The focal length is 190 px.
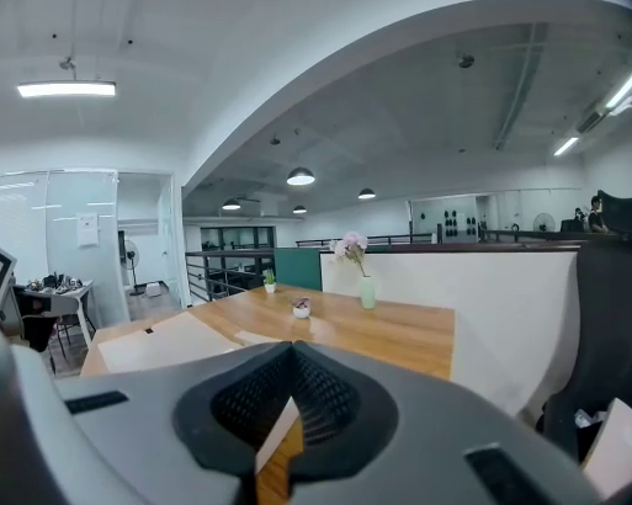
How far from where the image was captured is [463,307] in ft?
1.882

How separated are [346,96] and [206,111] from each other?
2242 millimetres

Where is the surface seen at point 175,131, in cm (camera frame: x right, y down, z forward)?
(-238.5, -213.3, 234.2)

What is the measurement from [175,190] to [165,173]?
34.3 centimetres

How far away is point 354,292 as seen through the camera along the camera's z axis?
32.93 inches

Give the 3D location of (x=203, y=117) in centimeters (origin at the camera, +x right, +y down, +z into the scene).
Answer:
(-150.3, -188.1, 194.8)

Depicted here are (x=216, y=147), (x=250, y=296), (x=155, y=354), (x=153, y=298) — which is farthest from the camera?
(x=153, y=298)

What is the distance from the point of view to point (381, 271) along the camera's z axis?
0.753 metres

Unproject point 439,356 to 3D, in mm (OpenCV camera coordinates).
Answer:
(292, 241, 368)

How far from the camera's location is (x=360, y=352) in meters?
0.429

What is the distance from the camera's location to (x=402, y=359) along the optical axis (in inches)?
15.17

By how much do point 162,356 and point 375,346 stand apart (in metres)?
0.583

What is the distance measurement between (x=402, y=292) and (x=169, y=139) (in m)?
3.841

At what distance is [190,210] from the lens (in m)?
4.737

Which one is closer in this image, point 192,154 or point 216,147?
point 216,147

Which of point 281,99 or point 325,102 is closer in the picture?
point 281,99

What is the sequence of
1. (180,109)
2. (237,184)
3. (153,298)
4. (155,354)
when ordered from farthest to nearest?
(237,184) > (153,298) > (180,109) > (155,354)

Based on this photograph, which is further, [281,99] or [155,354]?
[281,99]

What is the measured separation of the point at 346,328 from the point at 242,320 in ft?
1.251

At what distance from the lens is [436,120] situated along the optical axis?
3064 mm

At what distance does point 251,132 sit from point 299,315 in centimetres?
174.0

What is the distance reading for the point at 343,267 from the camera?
0.856 meters

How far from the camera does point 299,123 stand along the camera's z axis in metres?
3.241
